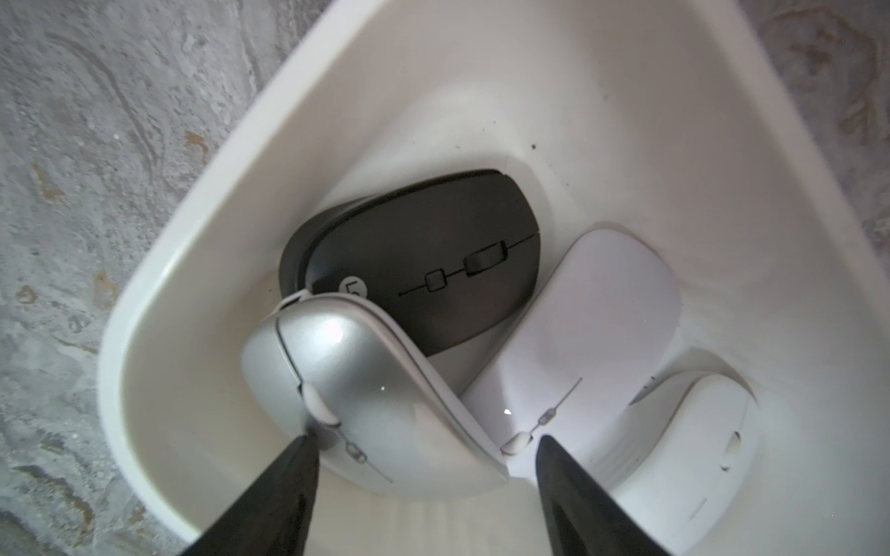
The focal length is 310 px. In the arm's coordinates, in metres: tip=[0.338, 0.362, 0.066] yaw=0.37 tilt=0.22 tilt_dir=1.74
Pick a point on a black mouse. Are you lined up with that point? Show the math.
Black mouse: at (434, 248)
Where the gripper would land: (429, 451)
Error right in the picture ≈ 0.002 m
Error up in the picture ≈ 0.055 m
Picture right, in the arm's axes = (cos(yaw), sin(yaw)) = (cos(0.37), sin(0.37)) = (0.932, 0.362)
Picture up, in the arm's axes = (-sin(yaw), cos(yaw)) = (-0.362, 0.932)
Move = error right × picture right + error up × picture up = 0.002 × (0.932, 0.362) + 0.055 × (-0.362, 0.932) = (-0.018, 0.052) m
New position = tip + move = (0.338, 0.362) + (-0.018, 0.052) = (0.320, 0.414) m
Distance to move = √((-0.018)² + 0.052²) = 0.055 m
Lined up (within 0.02 m)? 0.055 ≥ 0.02, so no
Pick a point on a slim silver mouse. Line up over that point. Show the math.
Slim silver mouse: at (341, 377)
Where the gripper would land: (429, 451)
Error right in the picture ≈ -0.024 m
Error up in the picture ≈ 0.026 m
Picture right, in the arm's axes = (cos(yaw), sin(yaw)) = (cos(0.37), sin(0.37)) = (0.932, 0.362)
Picture up, in the arm's axes = (-sin(yaw), cos(yaw)) = (-0.362, 0.932)
Move = error right × picture right + error up × picture up = -0.024 × (0.932, 0.362) + 0.026 × (-0.362, 0.932) = (-0.032, 0.016) m
New position = tip + move = (0.338, 0.362) + (-0.032, 0.016) = (0.306, 0.378) m
Distance to move = √((-0.032)² + 0.016²) = 0.036 m
Lined up before moving (within 0.02 m)? 0.036 ≥ 0.02, so no
